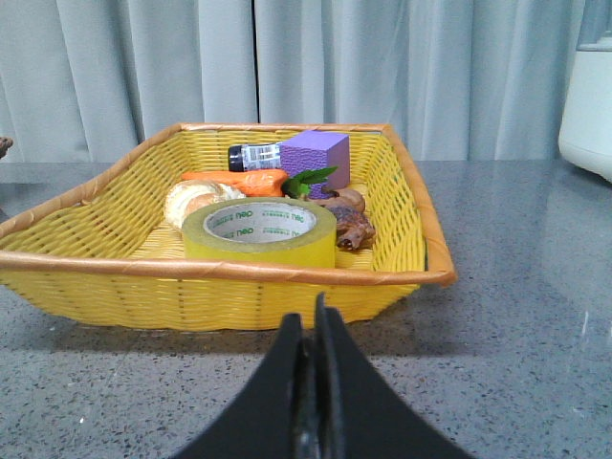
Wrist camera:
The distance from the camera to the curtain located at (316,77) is 0.716 m.
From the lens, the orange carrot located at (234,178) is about 0.515 m away.
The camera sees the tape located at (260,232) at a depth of 0.384 m.
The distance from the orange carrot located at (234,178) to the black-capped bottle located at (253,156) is 0.061 m.
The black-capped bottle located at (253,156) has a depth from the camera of 0.566 m.
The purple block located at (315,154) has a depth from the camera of 0.510 m.
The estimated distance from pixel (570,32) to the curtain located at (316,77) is 0.369 m.
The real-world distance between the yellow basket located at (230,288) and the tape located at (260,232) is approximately 0.122 m.
